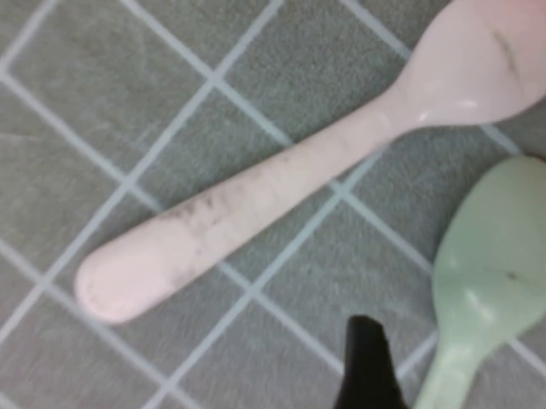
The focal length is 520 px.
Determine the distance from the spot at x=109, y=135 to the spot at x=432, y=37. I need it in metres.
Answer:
roughly 0.094 m
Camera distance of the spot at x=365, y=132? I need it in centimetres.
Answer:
roughly 14.4 cm
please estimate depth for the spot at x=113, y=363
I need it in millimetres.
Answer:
roughly 160 mm
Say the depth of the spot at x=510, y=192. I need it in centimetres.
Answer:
roughly 14.9 cm
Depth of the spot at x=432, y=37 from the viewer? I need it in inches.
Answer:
roughly 5.4 in
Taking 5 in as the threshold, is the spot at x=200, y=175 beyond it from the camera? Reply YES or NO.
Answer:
YES
